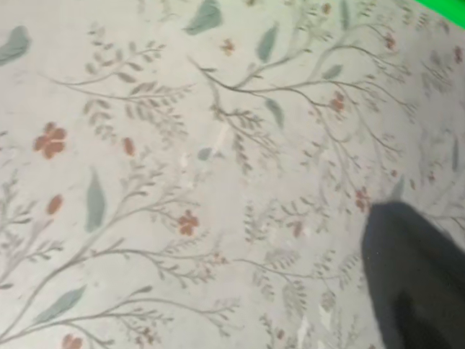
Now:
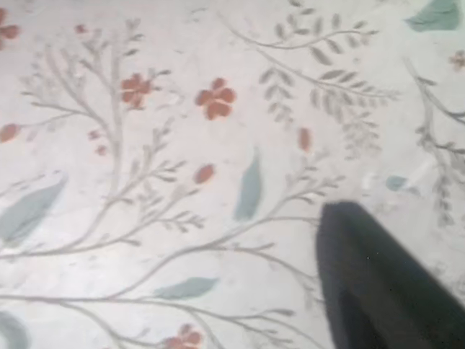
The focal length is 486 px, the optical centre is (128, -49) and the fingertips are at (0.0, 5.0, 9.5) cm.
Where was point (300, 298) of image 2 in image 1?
[154, 272]
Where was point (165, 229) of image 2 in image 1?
[31, 263]
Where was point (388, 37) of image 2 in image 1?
[173, 47]
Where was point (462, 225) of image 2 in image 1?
[259, 167]
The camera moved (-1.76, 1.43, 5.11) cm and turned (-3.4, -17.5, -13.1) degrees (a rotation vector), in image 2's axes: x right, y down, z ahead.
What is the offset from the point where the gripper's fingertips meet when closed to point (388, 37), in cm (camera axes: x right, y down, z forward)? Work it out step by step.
Same point in image 1: (173, 47)
Lens distortion: small
Without the rotation = (173, 47) rotated by (3.4, 17.5, 13.1) degrees = (307, 49)
Disparity in x = 307 - 388 = -81 px
Pixels from centre = 307 - 128 = 179 px
Depth = (focal length * move right - pixels from centre * move ahead) / disparity = (486 * (-1.76) - 179 * 5.11) / (-81) = (-855.36 - 914.69) / (-81) = -1770.05 / (-81) = 21.9 cm
Right of the camera ≈ 11.7 cm
Down from the camera ≈ 3.6 cm
From the fingertips = (right, down, depth) - fingertips = (11.7, 3.6, 21.9) - (0.0, 5.0, 9.5) = (11.7, -1.4, 12.4) cm
Between the fingers? no
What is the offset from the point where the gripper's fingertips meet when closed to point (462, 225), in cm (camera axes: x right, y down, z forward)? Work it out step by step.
Same point in image 1: (259, 167)
Lens distortion: small
Without the rotation = (259, 167) rotated by (3.4, 17.5, 13.1) degrees = (372, 201)
Disparity in x = 372 - 462 = -90 px
Pixels from centre = 372 - 128 = 244 px
Depth = (focal length * move right - pixels from centre * move ahead) / disparity = (486 * (-1.76) - 244 * 5.11) / (-90) = (-855.36 - 1246.84) / (-90) = -2102.2 / (-90) = 23.4 cm
Right of the camera ≈ 16.2 cm
Down from the camera ≈ 12.4 cm
From the fingertips = (right, down, depth) - fingertips = (16.2, 12.4, 23.4) - (0.0, 5.0, 9.5) = (16.2, 7.4, 13.9) cm
Between the fingers? no
